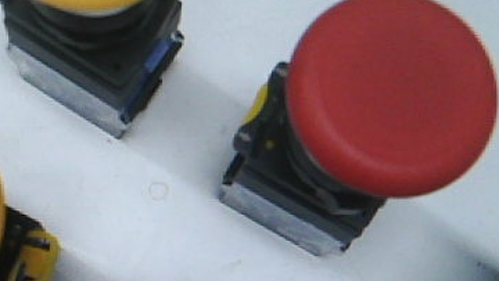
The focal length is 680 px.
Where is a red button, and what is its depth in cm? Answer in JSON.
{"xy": [392, 78], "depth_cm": 12.2}
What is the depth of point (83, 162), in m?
0.191
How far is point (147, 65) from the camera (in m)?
0.164
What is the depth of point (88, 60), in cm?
15.6
